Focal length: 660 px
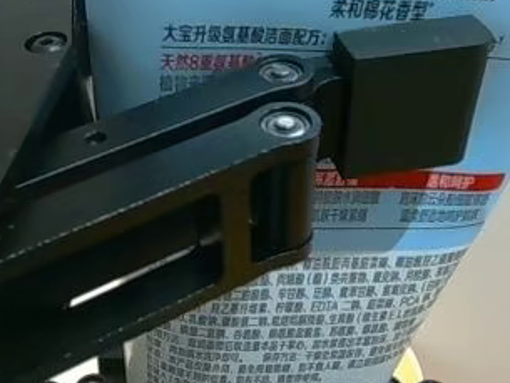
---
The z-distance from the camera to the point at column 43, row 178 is 0.07 m.
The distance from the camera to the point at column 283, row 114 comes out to 0.07 m.
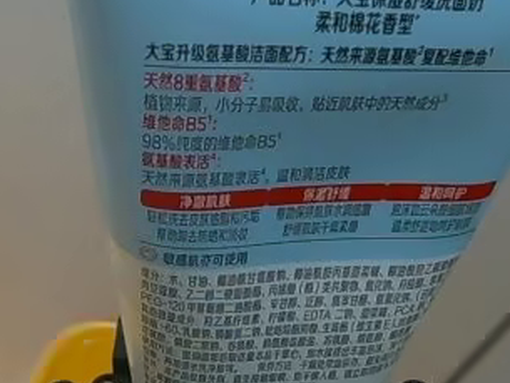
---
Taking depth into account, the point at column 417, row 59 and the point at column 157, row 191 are 0.03 m apart.
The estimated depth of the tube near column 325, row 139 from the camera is 0.08 m.
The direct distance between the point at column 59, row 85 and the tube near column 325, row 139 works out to 0.19 m.
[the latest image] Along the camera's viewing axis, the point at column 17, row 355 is 0.34 m out.
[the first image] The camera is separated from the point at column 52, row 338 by 0.07 m.
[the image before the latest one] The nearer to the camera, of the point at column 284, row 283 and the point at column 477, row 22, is the point at column 477, row 22.
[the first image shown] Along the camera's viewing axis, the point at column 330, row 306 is 0.10 m out.
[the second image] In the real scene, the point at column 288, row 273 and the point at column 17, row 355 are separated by 0.29 m, point to point.
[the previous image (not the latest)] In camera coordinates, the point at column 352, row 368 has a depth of 0.12 m.
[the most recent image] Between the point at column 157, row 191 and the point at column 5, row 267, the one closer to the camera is the point at column 157, row 191.
